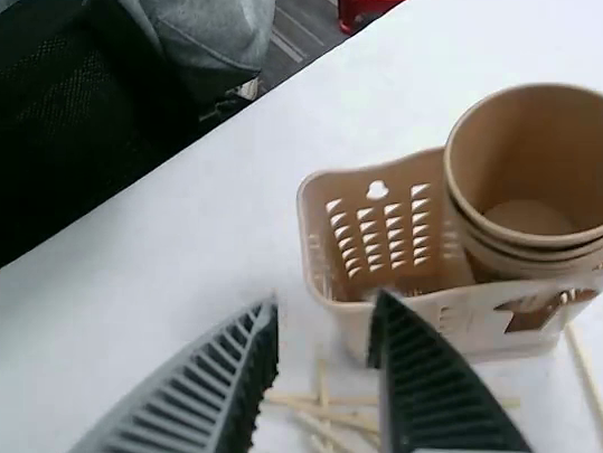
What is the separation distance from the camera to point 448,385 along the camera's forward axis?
0.321ft

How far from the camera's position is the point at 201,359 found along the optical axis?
0.351 ft

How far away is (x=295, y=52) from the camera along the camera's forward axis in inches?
58.43

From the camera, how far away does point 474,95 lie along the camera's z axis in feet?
1.467

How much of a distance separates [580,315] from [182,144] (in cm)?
48.2

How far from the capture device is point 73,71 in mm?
439

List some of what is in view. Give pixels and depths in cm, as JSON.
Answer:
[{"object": "beige perforated plastic basket", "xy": [379, 237], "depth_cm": 31.4}]

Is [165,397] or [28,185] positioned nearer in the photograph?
[165,397]

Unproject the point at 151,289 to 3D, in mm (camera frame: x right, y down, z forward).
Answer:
(-128, 53, 434)

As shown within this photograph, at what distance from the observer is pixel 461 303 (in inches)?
9.43

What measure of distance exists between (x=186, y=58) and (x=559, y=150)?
416mm

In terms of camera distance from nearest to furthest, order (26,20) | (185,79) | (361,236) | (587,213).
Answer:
1. (587,213)
2. (361,236)
3. (26,20)
4. (185,79)

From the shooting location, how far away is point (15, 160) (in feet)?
1.557

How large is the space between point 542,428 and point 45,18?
0.454m

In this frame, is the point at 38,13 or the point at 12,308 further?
the point at 12,308

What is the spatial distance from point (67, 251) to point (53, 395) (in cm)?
13.0

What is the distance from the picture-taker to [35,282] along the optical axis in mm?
467

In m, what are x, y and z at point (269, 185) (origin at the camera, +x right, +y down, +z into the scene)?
(-0.029, -0.037, 0.455)
